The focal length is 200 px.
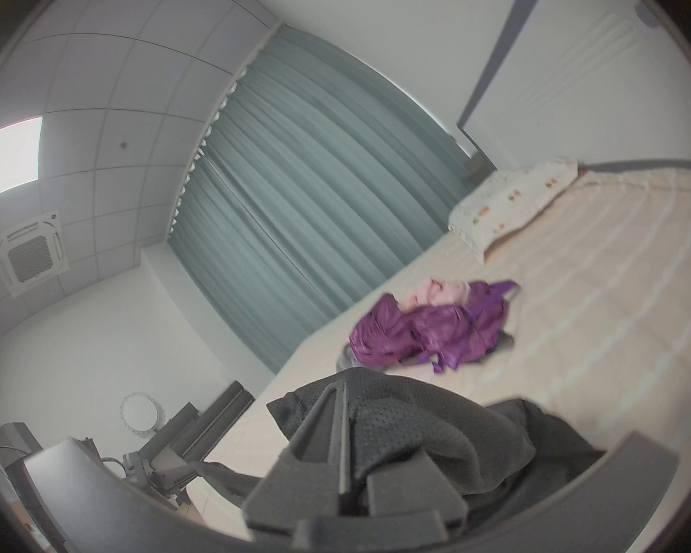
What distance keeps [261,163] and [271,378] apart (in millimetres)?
2733

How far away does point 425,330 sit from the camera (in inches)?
15.06

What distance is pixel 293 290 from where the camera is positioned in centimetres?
206.2

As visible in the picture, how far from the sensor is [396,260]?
1621 mm

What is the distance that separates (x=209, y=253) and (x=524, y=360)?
2.940 metres

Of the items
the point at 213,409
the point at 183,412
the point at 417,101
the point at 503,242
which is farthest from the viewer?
the point at 213,409

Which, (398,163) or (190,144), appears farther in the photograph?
(190,144)

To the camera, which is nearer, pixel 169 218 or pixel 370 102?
pixel 370 102

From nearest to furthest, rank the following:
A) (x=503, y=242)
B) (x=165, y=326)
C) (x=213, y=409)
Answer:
(x=503, y=242) → (x=213, y=409) → (x=165, y=326)

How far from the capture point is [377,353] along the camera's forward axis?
0.428 m

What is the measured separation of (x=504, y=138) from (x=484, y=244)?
0.569m

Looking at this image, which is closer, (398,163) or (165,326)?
(398,163)

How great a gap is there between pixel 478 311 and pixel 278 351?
2.610m

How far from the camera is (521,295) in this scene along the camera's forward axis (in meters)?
0.315

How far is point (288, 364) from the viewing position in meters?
1.429

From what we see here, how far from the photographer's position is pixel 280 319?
2277mm

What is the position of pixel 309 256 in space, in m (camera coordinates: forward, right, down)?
(1.862, -0.328, -0.183)

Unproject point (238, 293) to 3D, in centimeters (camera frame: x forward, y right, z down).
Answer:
(237.0, -133.5, 21.6)

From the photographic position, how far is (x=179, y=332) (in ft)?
7.698

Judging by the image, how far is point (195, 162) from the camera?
1.934 meters

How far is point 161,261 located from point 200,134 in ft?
6.139

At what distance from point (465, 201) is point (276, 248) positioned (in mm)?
1660

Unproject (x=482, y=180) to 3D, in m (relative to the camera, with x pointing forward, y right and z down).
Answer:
(1.080, 0.875, -0.617)
